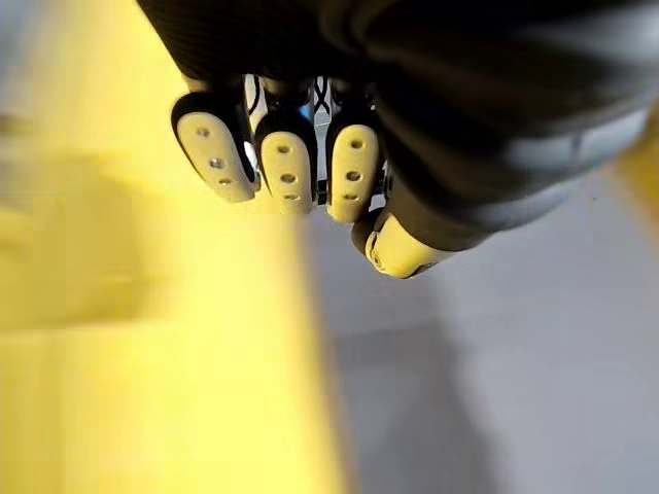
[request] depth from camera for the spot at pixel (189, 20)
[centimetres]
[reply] Roughly 6.7 centimetres from the viewpoint.
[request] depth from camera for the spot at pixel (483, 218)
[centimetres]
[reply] Roughly 6.6 centimetres from the viewpoint.
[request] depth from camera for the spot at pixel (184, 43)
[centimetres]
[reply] Roughly 7.1 centimetres from the viewpoint.
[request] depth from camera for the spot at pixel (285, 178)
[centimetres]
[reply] Roughly 10.5 centimetres from the viewpoint.
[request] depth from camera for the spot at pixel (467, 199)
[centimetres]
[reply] Roughly 6.3 centimetres from the viewpoint.
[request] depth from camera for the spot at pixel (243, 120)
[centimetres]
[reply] Roughly 9.6 centimetres from the viewpoint.
